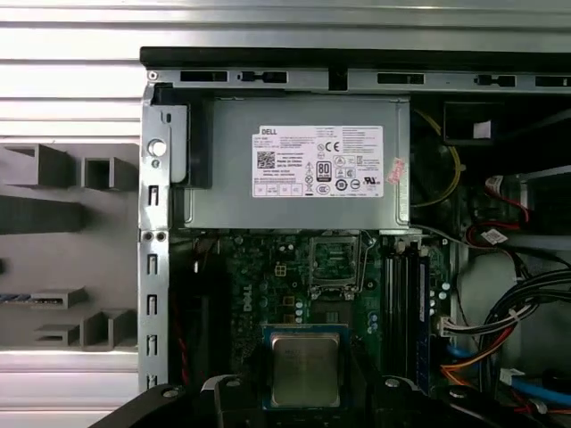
Input: Depth check: which is nearer the camera, point (415, 154) or point (399, 119)?
Output: point (399, 119)
Input: How far off is point (0, 353) from whoever took this picture? Answer in m.
Output: 0.357
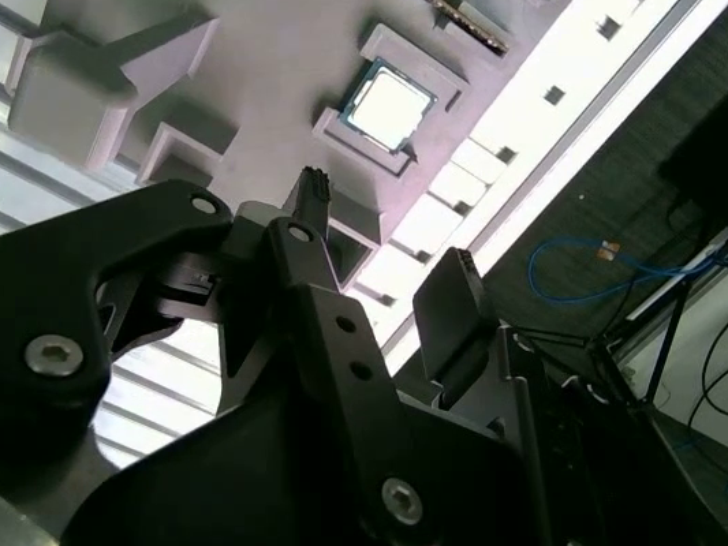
Input: Depth check: which is nearer the camera, point (508, 198) or point (630, 245)?
Output: point (508, 198)
Input: How far off is point (157, 234) from whoever took this picture? Answer in m.
Output: 0.094
